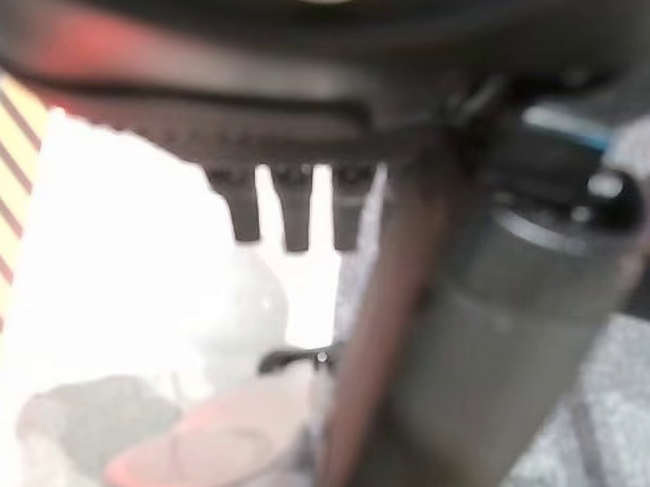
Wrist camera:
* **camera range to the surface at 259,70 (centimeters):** 5.0
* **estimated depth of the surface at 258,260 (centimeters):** 52.3
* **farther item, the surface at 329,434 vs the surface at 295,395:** surface at 295,395
